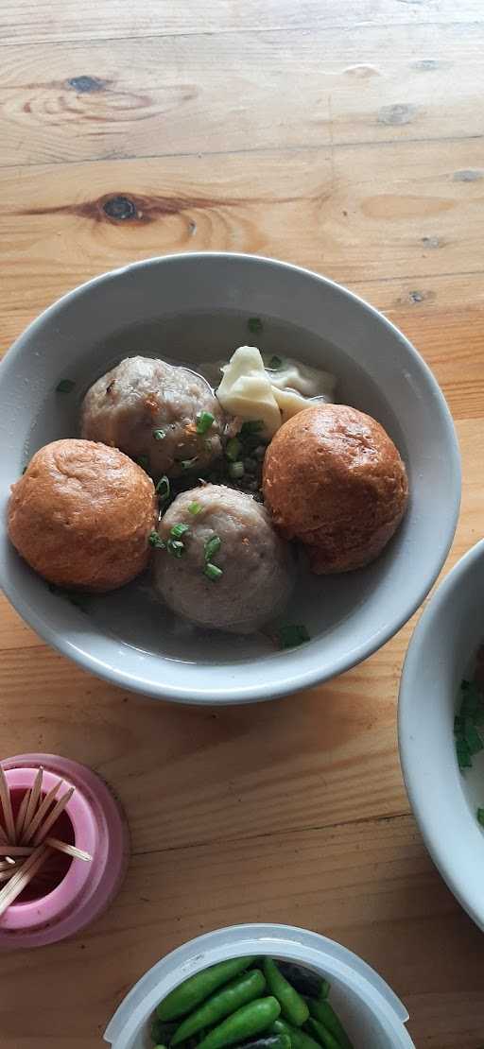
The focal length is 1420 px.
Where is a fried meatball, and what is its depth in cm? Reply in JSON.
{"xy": [336, 486], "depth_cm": 52.4}
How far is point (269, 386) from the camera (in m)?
0.569
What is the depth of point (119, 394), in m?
0.552
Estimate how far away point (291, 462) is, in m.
0.530
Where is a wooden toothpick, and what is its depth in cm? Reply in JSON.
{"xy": [40, 813], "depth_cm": 52.8}
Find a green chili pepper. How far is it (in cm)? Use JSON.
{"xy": [200, 988], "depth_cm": 52.7}
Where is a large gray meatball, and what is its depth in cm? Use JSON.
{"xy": [231, 555], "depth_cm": 53.6}
